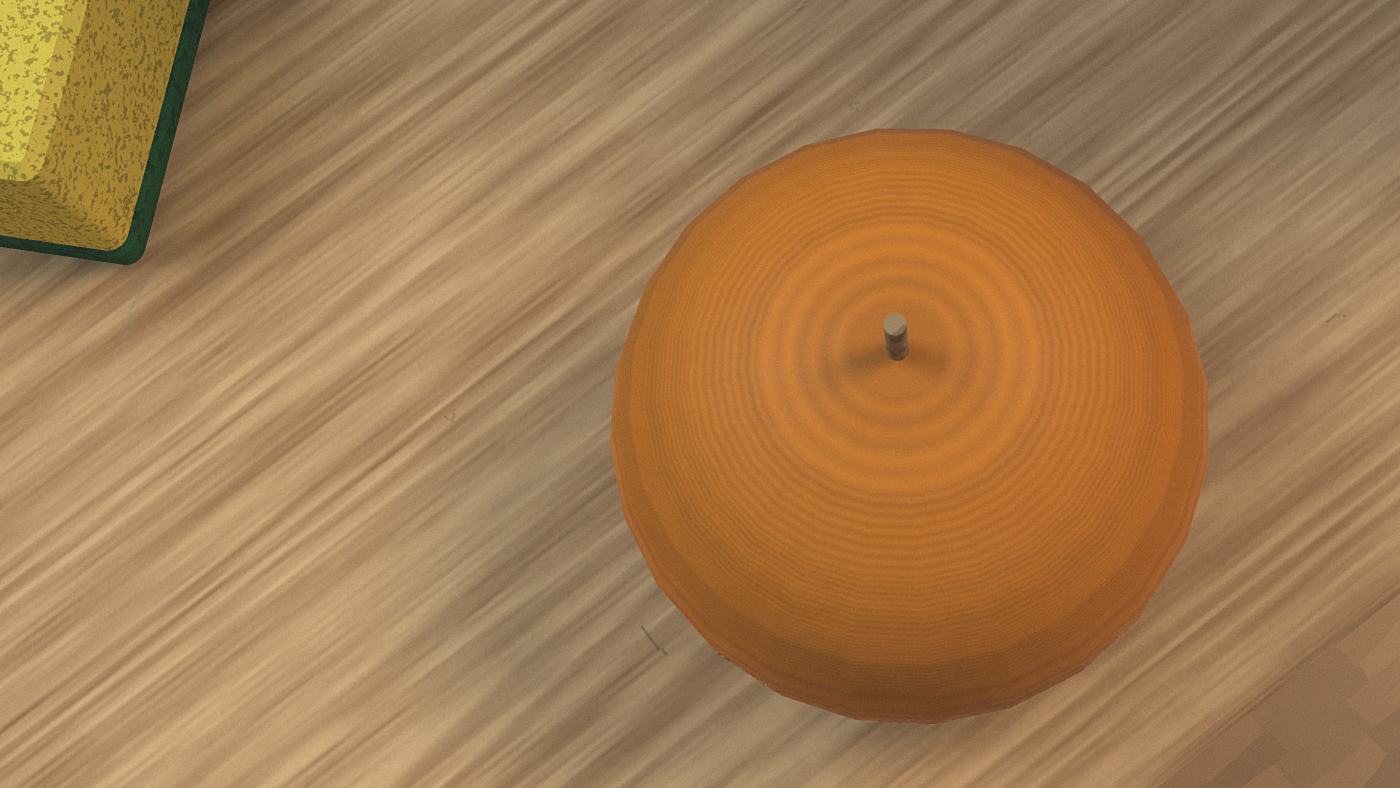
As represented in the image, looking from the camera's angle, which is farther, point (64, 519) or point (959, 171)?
point (64, 519)

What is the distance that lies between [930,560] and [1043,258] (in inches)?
1.47

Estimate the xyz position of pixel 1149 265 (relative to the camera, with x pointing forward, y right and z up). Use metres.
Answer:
(0.246, 0.055, 0.016)

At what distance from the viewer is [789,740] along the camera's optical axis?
0.288 metres

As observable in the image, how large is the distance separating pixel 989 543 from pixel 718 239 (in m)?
0.050

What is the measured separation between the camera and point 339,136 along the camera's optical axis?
32.1cm

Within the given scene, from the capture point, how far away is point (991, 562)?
0.749 feet

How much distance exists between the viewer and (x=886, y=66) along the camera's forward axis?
0.313 meters

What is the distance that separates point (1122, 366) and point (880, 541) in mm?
35

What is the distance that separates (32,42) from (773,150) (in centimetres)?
10.9

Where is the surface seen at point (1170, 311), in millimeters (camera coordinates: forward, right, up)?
(244, 57, 10)

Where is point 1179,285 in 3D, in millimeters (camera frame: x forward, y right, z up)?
(298, 70, 16)

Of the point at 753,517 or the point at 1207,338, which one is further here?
the point at 1207,338

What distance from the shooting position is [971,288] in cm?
23.0

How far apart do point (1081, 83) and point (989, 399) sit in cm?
9.8

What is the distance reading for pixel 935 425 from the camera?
0.226 metres

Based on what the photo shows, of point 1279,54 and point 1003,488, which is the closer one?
point 1003,488

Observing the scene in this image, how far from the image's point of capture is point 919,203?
0.236 meters

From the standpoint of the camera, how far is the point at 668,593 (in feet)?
0.832

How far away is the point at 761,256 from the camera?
0.781ft

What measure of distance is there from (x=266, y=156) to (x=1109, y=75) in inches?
5.20
